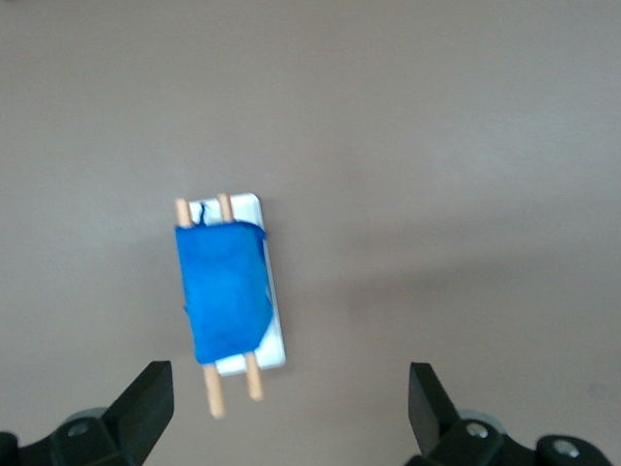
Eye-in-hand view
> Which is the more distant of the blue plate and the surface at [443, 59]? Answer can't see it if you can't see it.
can't see it
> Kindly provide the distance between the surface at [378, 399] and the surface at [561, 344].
~28.4 cm.
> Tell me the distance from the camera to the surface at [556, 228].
~58.1 cm.
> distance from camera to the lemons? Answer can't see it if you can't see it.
can't see it
